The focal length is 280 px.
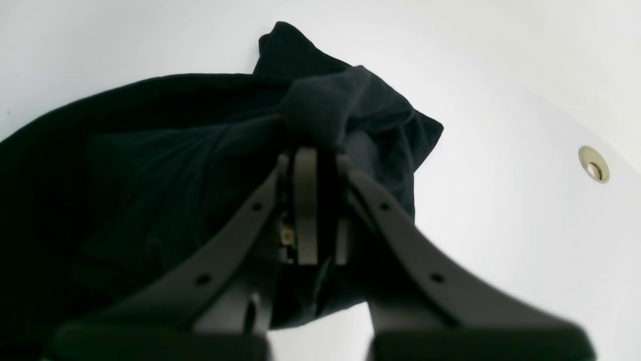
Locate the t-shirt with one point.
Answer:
(150,166)

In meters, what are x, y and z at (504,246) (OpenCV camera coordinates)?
(0.230, 0.082, 0.341)

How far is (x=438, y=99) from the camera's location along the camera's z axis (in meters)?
0.404

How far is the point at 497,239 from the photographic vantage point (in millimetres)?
342

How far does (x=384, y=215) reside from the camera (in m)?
0.080

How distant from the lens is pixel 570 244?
370 millimetres

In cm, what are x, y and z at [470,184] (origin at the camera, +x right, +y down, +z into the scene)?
(19.8, 0.5, 36.2)

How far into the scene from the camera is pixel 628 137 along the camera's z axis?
49.2 cm

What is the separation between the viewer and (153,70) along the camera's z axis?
0.981ft

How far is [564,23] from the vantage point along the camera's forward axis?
1.464 feet

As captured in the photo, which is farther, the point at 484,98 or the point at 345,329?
the point at 484,98

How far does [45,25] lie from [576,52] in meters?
0.754

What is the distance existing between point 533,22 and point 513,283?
44.1cm

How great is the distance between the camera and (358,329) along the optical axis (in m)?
0.261

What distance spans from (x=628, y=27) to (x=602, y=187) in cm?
24.6

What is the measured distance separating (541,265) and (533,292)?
39 millimetres

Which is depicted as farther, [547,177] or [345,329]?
[547,177]
